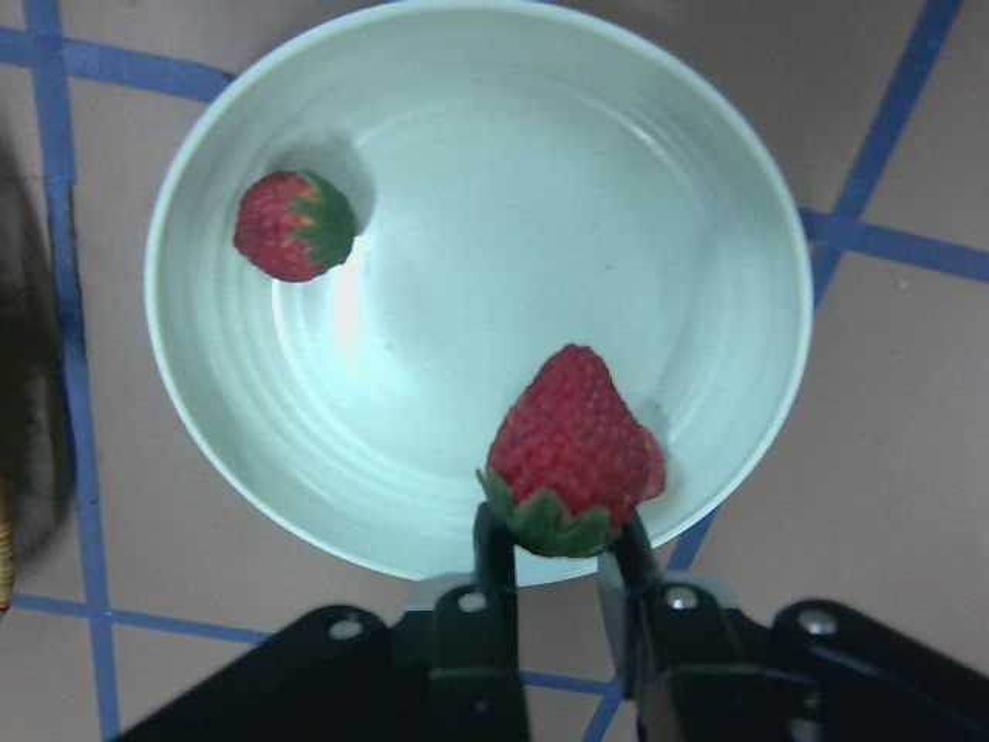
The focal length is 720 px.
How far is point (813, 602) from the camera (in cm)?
11.0
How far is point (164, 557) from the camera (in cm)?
30.2
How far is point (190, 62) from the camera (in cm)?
20.2
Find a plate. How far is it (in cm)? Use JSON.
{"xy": [553, 189], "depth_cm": 21.5}
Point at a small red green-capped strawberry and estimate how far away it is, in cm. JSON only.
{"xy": [297, 224], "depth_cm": 19.6}
